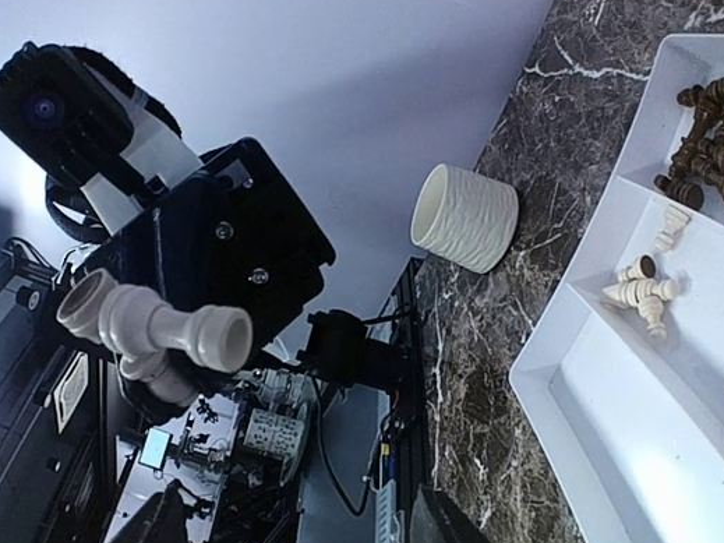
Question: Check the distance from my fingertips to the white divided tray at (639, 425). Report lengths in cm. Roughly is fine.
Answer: about 23 centimeters

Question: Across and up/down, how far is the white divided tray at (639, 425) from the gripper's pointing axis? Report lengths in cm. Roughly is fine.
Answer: 19 centimeters right; 8 centimeters down

